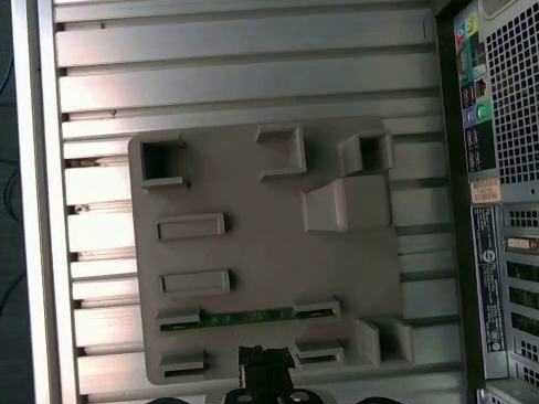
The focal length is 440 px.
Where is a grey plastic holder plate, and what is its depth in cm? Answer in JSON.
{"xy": [234, 238], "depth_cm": 36.4}
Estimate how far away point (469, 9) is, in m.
0.34
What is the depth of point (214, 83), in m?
0.38
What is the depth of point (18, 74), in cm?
37.3
